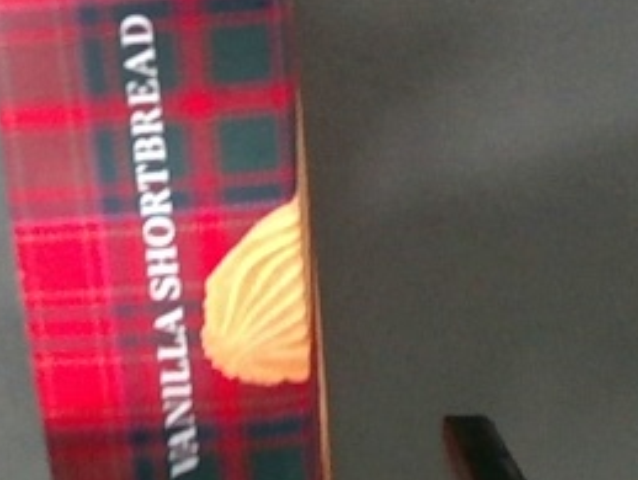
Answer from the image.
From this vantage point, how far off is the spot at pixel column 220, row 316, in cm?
13.6cm
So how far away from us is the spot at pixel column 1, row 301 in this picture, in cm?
23.8cm
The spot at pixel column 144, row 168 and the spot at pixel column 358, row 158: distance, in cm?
10.8cm
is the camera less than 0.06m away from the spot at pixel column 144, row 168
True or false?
false
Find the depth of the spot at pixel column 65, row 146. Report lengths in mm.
126mm
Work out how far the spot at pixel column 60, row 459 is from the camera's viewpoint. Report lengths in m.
0.141m
